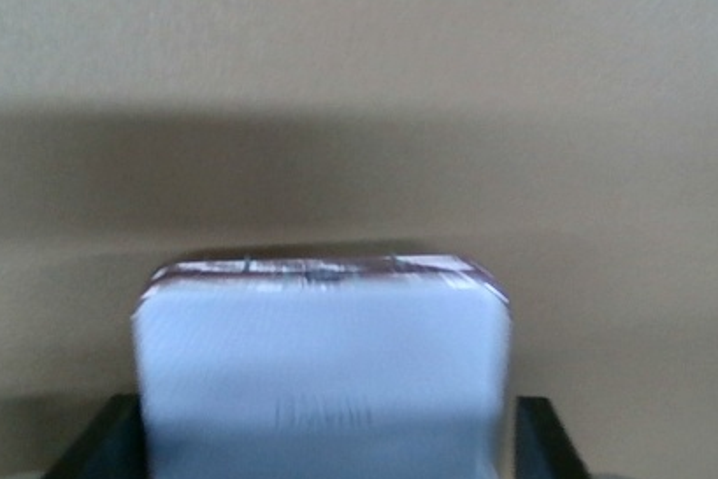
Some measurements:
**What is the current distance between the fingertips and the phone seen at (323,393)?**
3.0 cm.

